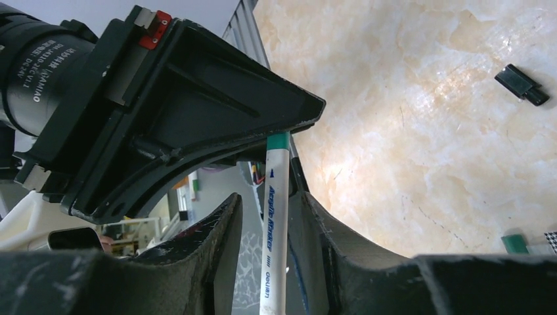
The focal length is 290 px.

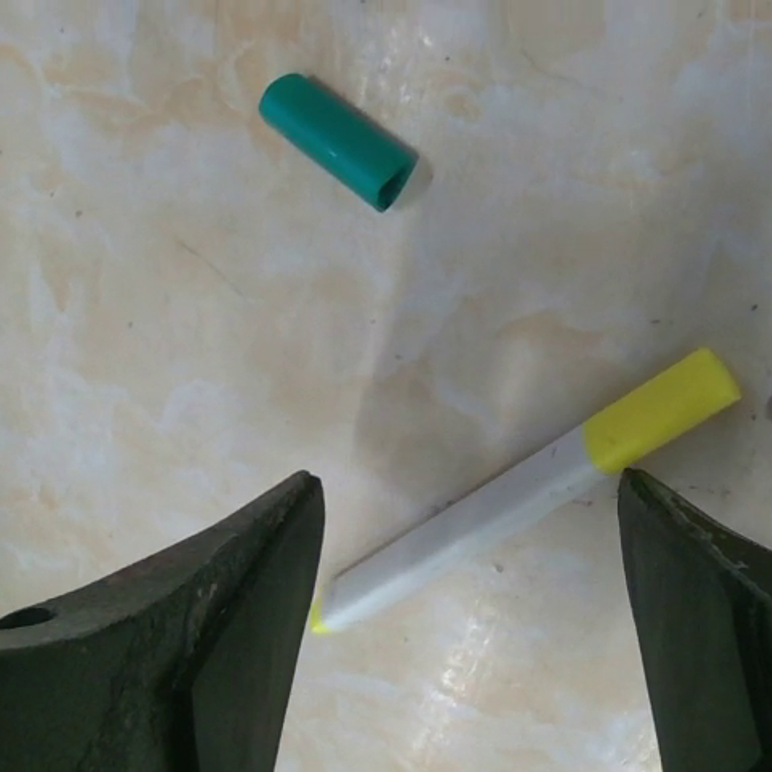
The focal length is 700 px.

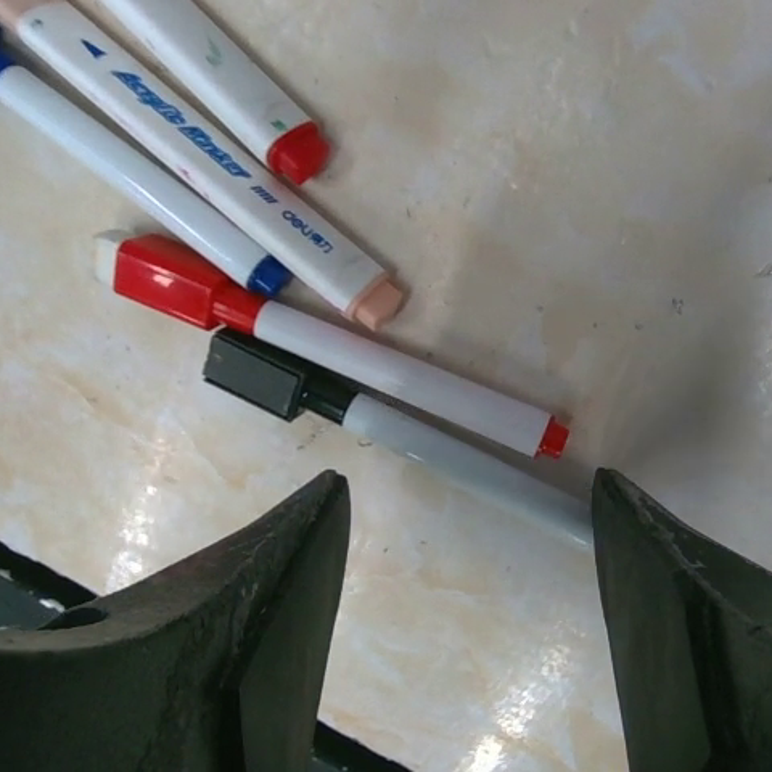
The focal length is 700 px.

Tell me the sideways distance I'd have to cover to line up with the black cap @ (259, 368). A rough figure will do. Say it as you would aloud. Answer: left two inches
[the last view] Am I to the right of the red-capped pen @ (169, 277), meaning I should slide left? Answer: yep
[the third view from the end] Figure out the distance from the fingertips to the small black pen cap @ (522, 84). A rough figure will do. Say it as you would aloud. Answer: seven inches
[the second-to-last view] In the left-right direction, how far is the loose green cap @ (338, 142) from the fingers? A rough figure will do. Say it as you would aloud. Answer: left one inch
